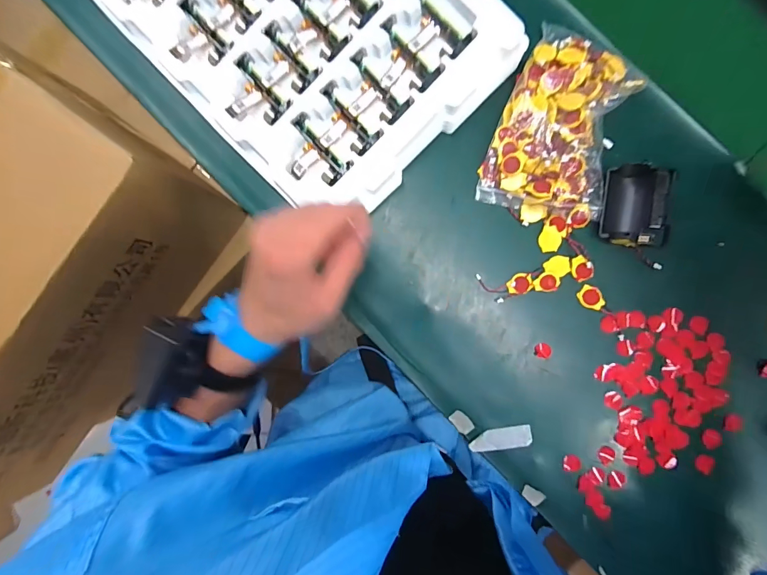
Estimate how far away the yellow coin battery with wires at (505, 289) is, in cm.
38.6
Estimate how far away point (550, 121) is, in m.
0.348
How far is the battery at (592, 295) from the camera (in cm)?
38.0
